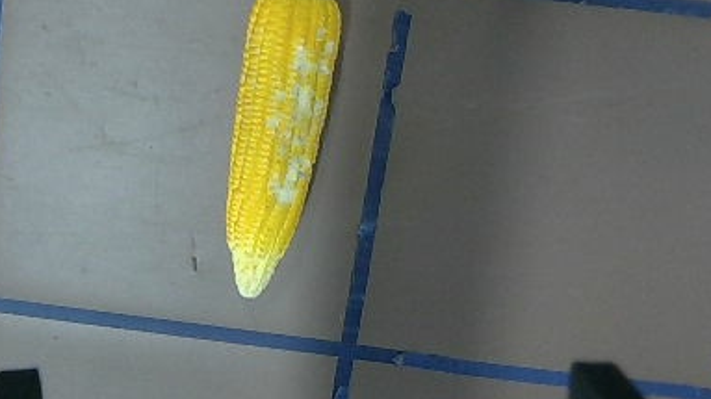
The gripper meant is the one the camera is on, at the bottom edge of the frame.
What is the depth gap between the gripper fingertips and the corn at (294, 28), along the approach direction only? 309 mm
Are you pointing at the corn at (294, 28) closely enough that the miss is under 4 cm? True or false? false
